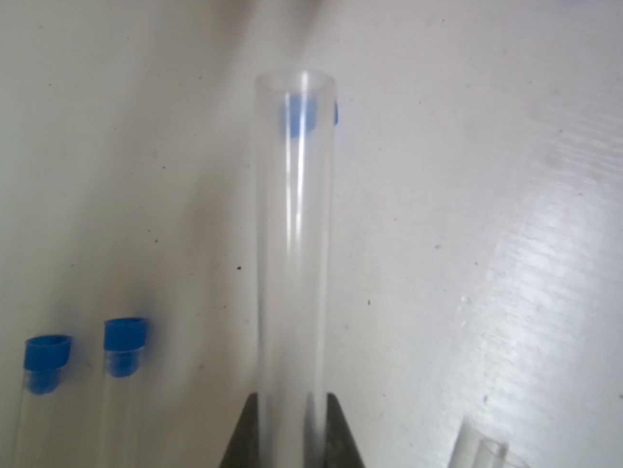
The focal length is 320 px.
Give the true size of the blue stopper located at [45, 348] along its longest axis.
1.0 inches

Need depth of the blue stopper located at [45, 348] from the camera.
5.4 inches

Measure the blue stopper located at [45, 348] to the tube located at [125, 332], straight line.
1.5 inches

